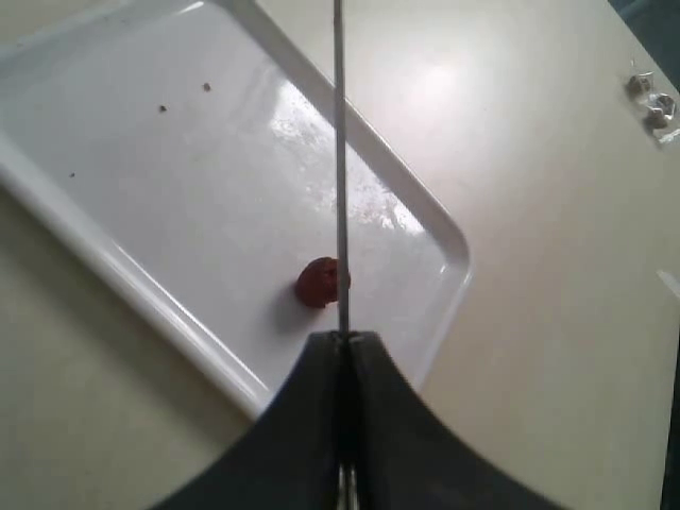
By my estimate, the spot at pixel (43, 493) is 18.8 cm from the camera.
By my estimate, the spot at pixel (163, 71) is 28.1 cm from the camera.
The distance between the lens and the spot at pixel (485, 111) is 45.7 cm.
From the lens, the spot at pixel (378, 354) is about 10.3 cm away.
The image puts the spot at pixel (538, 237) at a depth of 42.9 cm.
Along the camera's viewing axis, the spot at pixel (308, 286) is 26.7 cm out.
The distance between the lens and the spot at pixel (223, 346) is 24.4 cm.
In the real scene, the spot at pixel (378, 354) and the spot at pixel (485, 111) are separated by 39.5 cm, point to point.
